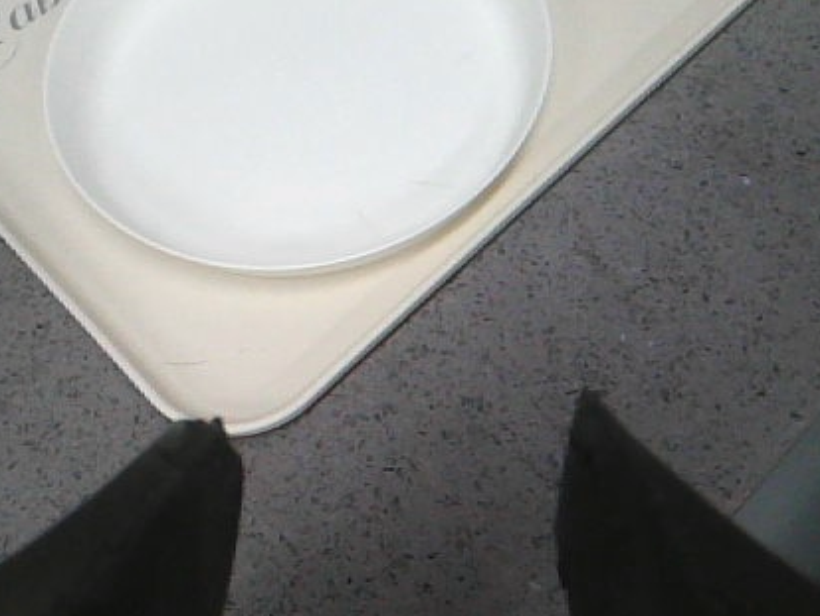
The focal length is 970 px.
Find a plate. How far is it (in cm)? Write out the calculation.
Position in the image: (300, 70)
Edge pixels: (46, 72), (547, 72)
Size in the image = 547 − 46 = 501 px
Physical size ≈ 18.2 cm
Depth = focal length × physical size ÷ size in the image = 970 × 18.2 ÷ 501 = 35.2 cm
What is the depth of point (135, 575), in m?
0.088
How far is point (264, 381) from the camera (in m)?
0.311
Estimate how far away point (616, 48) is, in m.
0.364
